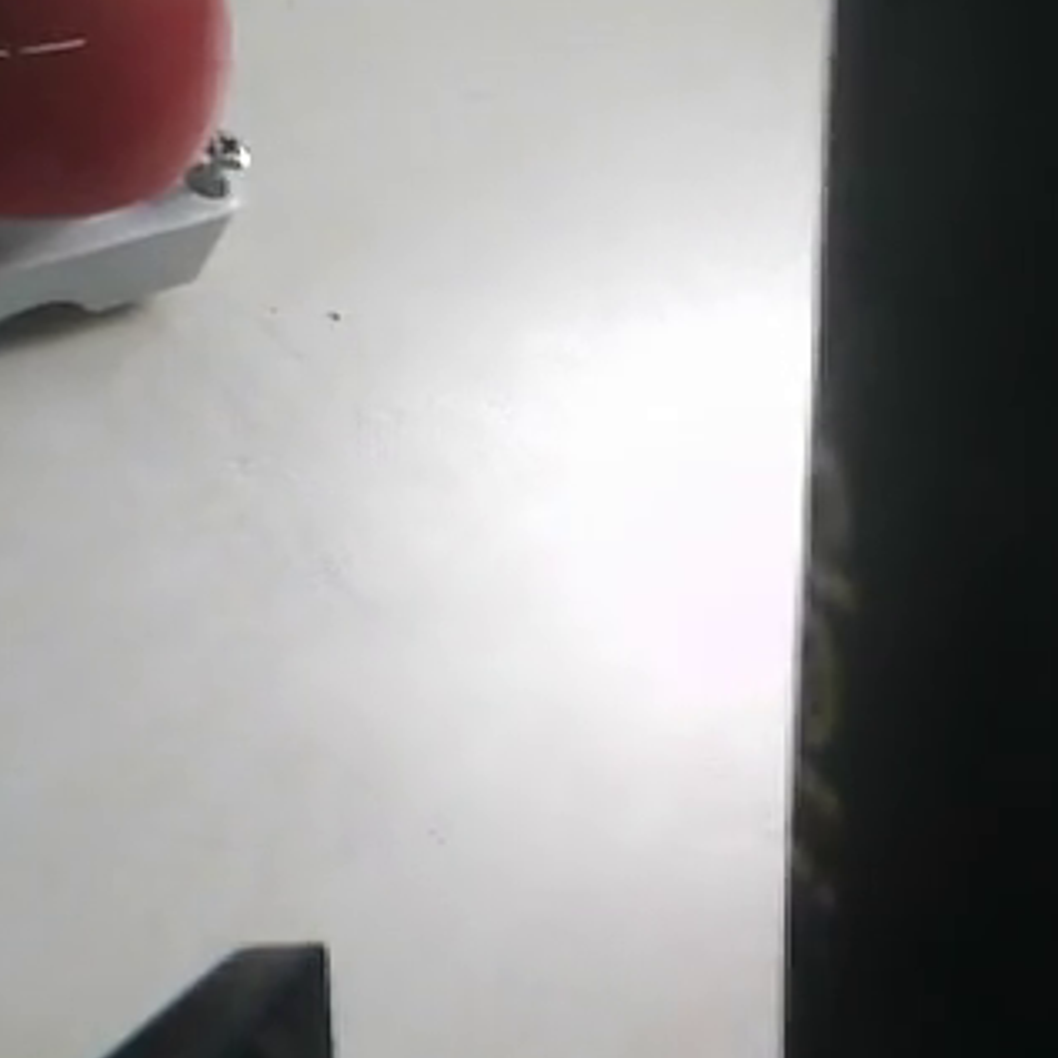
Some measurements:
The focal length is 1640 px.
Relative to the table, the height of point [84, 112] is 5 centimeters.
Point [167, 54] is 6 centimeters above the table.
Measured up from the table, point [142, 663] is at 0 centimeters.
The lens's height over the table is 22 centimeters.
